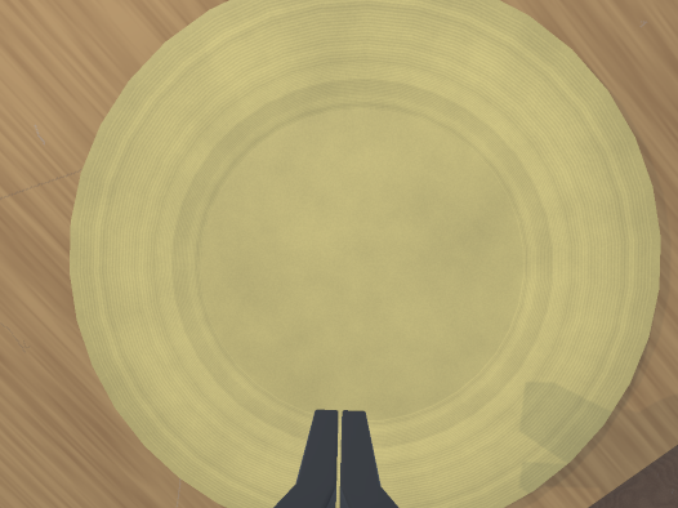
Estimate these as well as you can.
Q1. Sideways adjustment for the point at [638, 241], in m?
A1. For the point at [638, 241]: 0.123 m to the right.

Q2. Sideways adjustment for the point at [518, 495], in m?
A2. For the point at [518, 495]: 0.079 m to the right.

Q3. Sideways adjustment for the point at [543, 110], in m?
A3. For the point at [543, 110]: 0.082 m to the right.

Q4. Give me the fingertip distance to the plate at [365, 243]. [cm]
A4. roughly 11.4 cm

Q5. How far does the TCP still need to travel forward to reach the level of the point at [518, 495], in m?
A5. Estimated 0.098 m.

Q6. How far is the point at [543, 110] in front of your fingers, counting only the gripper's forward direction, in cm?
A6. Looks like 9.9 cm.

